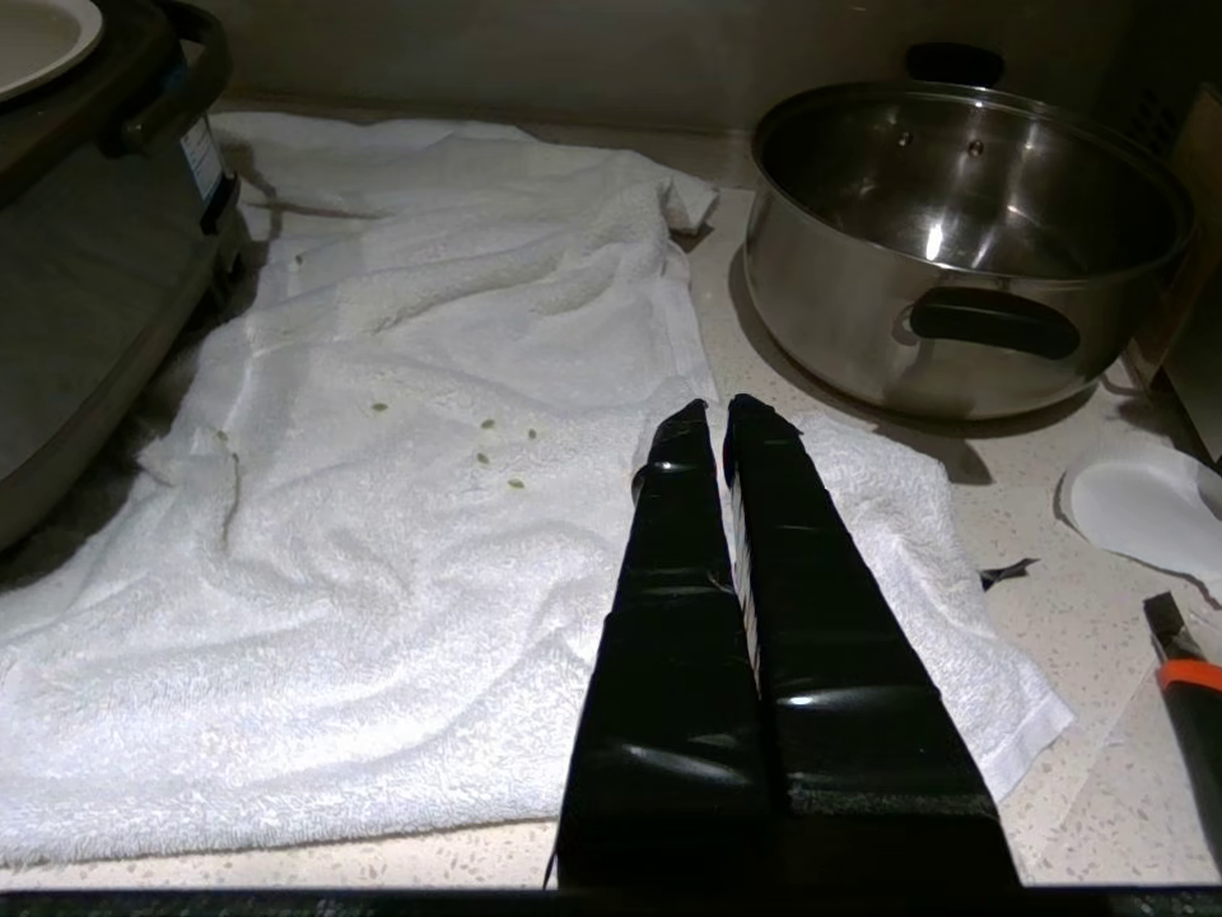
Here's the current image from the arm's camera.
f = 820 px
- width (the shiny steel pan at <966, 241>): 22.9 cm
